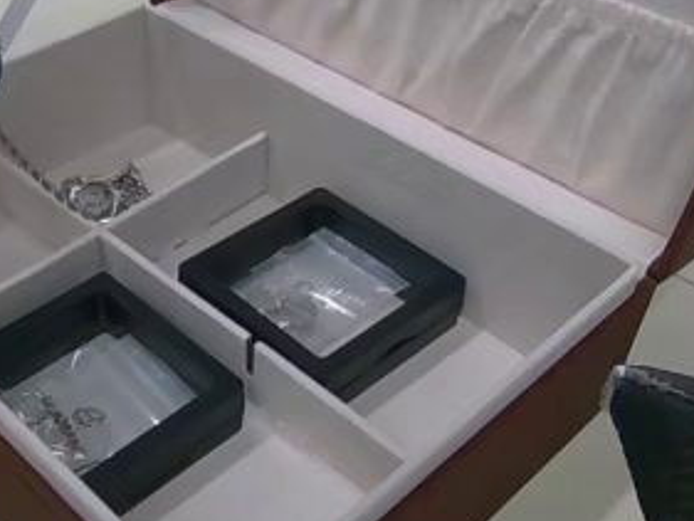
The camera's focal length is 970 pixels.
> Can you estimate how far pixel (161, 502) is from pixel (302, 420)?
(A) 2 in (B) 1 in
A
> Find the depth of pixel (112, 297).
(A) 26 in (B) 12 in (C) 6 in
B
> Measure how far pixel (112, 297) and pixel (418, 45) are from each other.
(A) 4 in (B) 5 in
B
